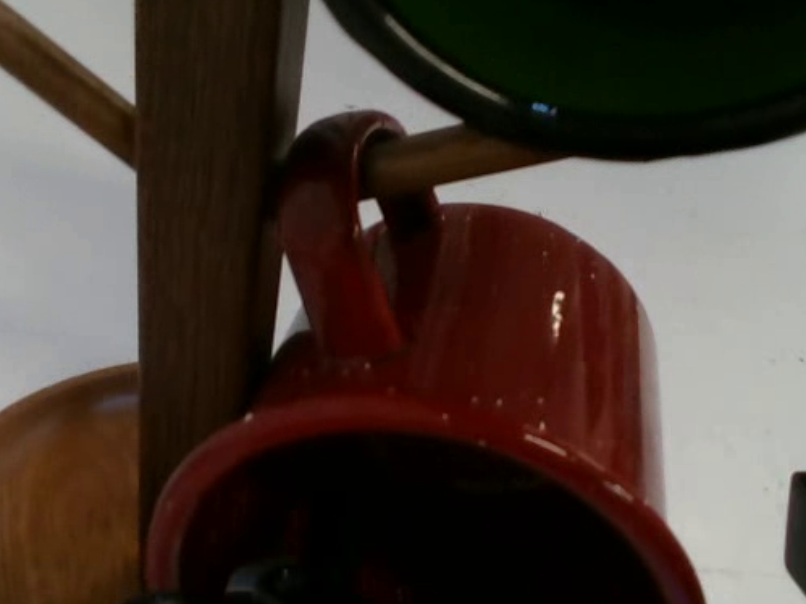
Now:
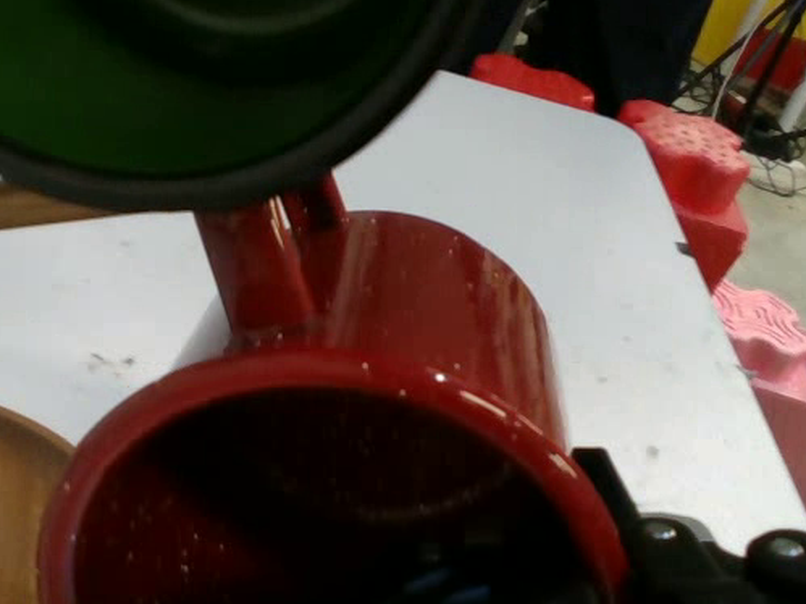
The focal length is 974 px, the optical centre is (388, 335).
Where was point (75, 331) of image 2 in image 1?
hidden
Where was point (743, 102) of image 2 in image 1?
out of view
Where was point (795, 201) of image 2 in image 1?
out of view
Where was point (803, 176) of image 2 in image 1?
out of view
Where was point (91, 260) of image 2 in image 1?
hidden
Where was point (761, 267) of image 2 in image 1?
out of view
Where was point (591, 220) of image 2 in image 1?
out of view
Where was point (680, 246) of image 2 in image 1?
out of view
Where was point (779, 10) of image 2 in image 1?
out of view
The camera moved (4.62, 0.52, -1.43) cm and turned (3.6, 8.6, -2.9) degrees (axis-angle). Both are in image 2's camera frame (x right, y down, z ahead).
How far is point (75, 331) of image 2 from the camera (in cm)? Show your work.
Match in image 1: hidden, so can't triangulate
Depth by eye ≈ 39.4 cm
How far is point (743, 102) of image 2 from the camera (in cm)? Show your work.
Match in image 1: out of view, so can't triangulate
Depth by eye ≈ 273.0 cm
